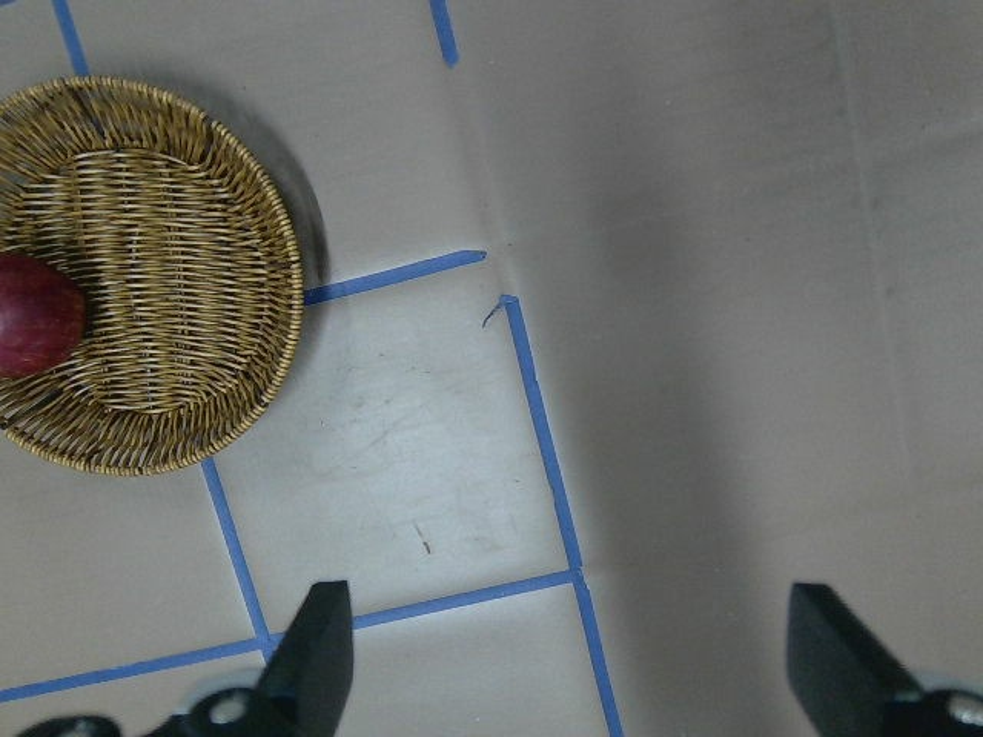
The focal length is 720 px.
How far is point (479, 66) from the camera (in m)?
0.45
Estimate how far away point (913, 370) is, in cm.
47.7
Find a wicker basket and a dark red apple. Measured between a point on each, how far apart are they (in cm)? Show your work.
Wicker basket: pixel (169, 231), depth ≈ 47.5 cm
Dark red apple: pixel (29, 315), depth ≈ 43.1 cm
Offset in the image plane ≈ 8.8 cm
Depth offset = 47.5 - 43.1 = 4.4 cm
Straight-line distance = sqrt(offset in the image plane^2 + depth offset^2) = sqrt(8.8^2 + 4.4^2) = 9.8 cm
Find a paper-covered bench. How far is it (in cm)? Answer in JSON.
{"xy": [738, 231], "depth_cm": 46.5}
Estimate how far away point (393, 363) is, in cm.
49.0
